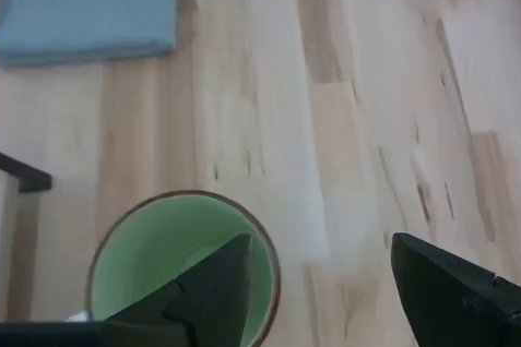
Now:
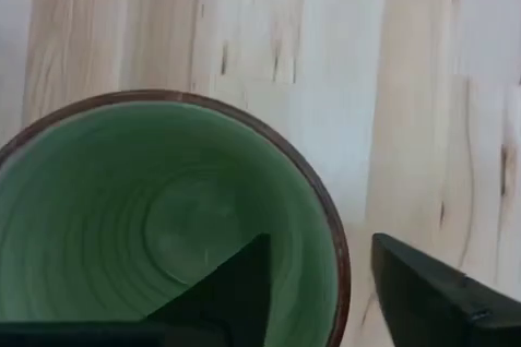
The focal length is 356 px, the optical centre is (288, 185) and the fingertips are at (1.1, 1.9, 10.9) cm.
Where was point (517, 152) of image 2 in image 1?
[429, 188]
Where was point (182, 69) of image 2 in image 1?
[191, 179]
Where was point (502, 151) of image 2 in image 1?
[419, 189]
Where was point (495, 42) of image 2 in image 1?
[392, 120]
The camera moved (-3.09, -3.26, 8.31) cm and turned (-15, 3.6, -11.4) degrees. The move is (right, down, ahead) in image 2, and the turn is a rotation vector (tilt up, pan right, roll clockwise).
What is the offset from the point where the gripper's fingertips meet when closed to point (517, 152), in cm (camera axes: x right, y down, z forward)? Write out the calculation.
In image 1: (429, 188)
Lens distortion: small
Without the rotation = (429, 188) rotated by (15, -3.6, 11.4) degrees = (412, 121)
Shift in x = 412 − 517 = -105 px
Pixels from centre = 412 − 288 = 124 px
Depth = (focal length × move right − pixels from centre × move ahead) / shift = (356 × (-3.09) − 124 × 8.31) / (-105) = (-1100.04 − 1030.44) / (-105) = -2130.48 / (-105) = 20.3 cm
Right of the camera = (x − centre x) × depth / focal length = (517 − 288) × 20.3 / 356 = 13.1 cm
Down from the camera = (y − centre y) × depth / focal length = (152 − 185) × 20.3 / 356 = -1.9 cm
From the fingertips = (right, down, depth) − fingertips = (13.1, -1.9, 20.3) − (1.1, 1.9, 10.9) = (12.0, -3.8, 9.4) cm
Would closing now pinch that exact spot? no
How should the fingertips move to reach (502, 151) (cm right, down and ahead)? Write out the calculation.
In image 1: (419, 189)
Lens distortion: small
Without the rotation = (419, 189) rotated by (15, -3.6, 11.4) degrees = (403, 120)
Shift in x = 403 − 502 = -99 px
Pixels from centre = 403 − 288 = 115 px
Depth = (focal length × move right − pixels from centre × move ahead) / shift = (356 × (-3.09) − 115 × 8.31) / (-99) = (-1100.04 − 955.65) / (-99) = -2055.69 / (-99) = 20.8 cm
Right of the camera ≈ 12.7 cm
Down from the camera ≈ -2.0 cm
From the fingertips = (right, down, depth) − fingertips = (12.7, -2.0, 20.8) − (1.1, 1.9, 10.9) = (11.6, -3.9, 9.9) cm
Would closing now pinch that exact spot? no
